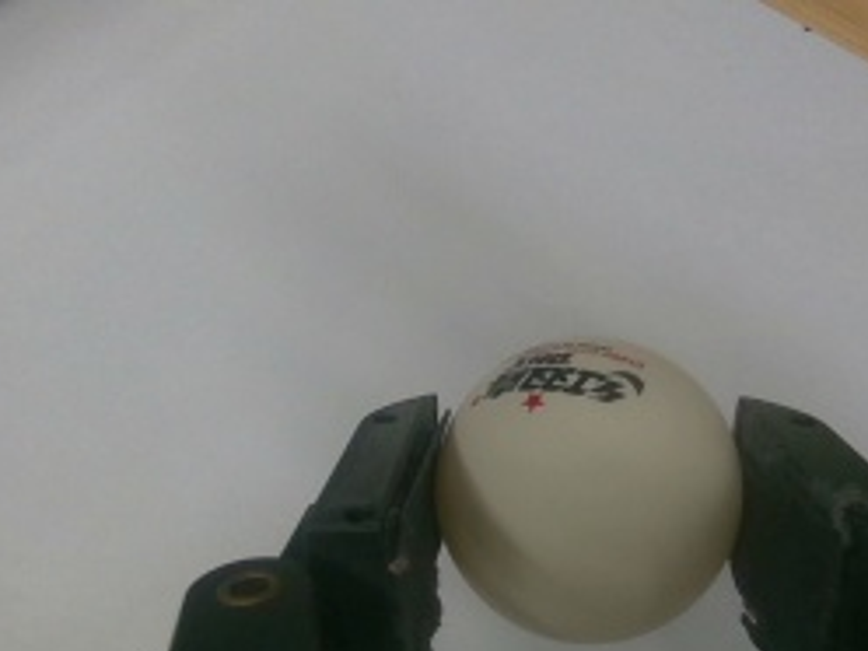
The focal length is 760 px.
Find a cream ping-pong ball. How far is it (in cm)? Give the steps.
Pixel: (589, 579)
Edges: (435, 490), (740, 490)
Span in the image = 740 - 435 = 305 px
Actual span ~ 3.5 cm
Distance = focal length * actual span / span in the image = 760 * 3.5 / 305 = 8.7 cm
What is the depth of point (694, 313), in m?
0.222
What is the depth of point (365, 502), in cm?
7.7
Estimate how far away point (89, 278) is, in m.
0.224
